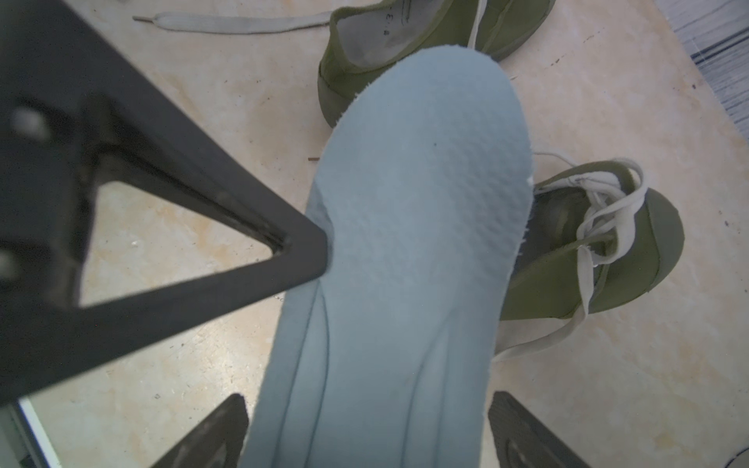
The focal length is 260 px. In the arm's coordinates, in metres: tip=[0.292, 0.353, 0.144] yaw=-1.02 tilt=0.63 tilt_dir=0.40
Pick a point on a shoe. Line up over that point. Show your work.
Shoe: pixel (602, 247)
Spot straight below the gripper: (355, 334)
Gap right in the picture ≈ 0.158 m
Gap up in the picture ≈ 0.063 m
Picture right, in the arm's axes = (cos(yaw), sin(yaw)) = (cos(-1.02), sin(-1.02)) = (0.523, -0.852)
Picture up, in the arm's axes = (-sin(yaw), cos(yaw)) = (0.852, 0.523)
Move = gap right · picture right + gap up · picture up = 0.158 · (0.523, -0.852) + 0.063 · (0.852, 0.523) = (0.136, -0.102) m
Goal = tip + move = (0.292, 0.353) + (0.136, -0.102) = (0.428, 0.251) m
Length of the move = √(0.136² + (-0.102)²) = 0.170 m
Lined up already (within 0.02 m)? 0.170 ≥ 0.02, so no
